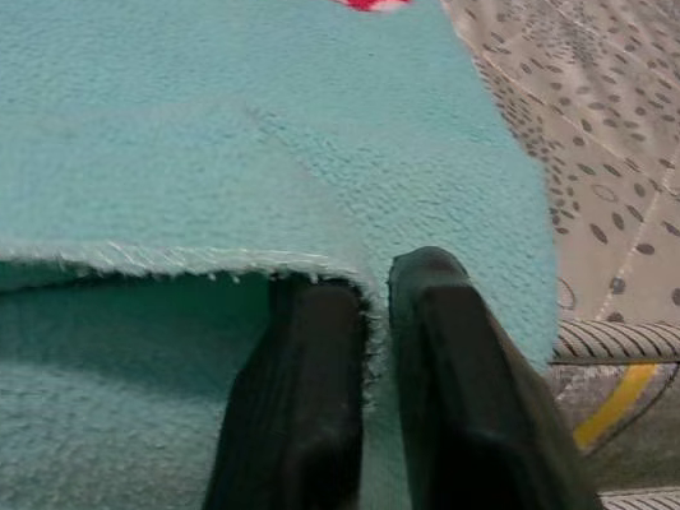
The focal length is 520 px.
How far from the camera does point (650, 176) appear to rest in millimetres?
196

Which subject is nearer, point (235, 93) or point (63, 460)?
point (63, 460)

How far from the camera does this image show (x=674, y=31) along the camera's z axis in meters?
0.302

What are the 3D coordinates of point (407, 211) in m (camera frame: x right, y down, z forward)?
(0.015, -0.010, 0.121)

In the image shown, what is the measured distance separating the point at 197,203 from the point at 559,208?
11.1 cm

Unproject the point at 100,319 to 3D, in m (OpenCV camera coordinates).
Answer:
(-0.038, 0.010, 0.082)

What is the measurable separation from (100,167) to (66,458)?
0.046m

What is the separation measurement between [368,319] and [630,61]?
0.804ft

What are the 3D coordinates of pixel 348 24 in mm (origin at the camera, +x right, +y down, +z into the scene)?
(3, -73, 164)

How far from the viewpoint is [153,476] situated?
0.082m

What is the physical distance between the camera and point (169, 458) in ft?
0.270

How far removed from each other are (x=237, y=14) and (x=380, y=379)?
0.113 metres

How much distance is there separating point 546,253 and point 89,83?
4.41 inches

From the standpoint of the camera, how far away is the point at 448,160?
13.6cm

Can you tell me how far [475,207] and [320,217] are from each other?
5.4 centimetres

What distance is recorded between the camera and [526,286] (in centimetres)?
11.6

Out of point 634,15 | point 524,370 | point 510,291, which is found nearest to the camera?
point 524,370

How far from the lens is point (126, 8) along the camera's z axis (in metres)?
0.134

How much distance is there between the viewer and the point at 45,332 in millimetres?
80

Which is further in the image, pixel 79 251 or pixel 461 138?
pixel 461 138

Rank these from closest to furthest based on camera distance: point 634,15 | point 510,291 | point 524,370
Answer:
point 524,370, point 510,291, point 634,15

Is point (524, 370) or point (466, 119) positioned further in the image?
point (466, 119)

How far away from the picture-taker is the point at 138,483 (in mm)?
82
